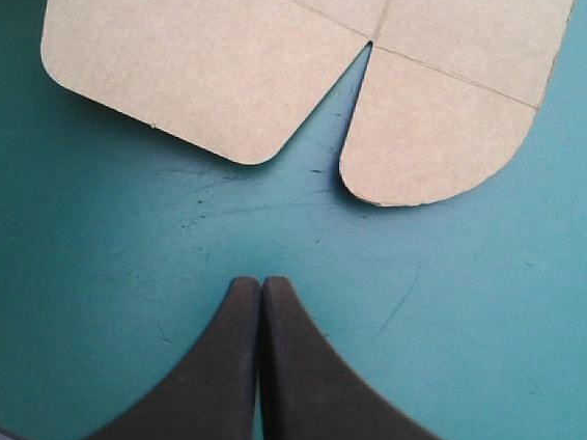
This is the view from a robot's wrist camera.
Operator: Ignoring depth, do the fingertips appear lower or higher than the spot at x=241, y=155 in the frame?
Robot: Lower.
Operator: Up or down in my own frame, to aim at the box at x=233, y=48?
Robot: Up.
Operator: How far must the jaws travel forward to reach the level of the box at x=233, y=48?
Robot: About 0.18 m.
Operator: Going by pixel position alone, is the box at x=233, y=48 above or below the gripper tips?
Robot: Above.
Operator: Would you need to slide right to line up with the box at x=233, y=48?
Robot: No.
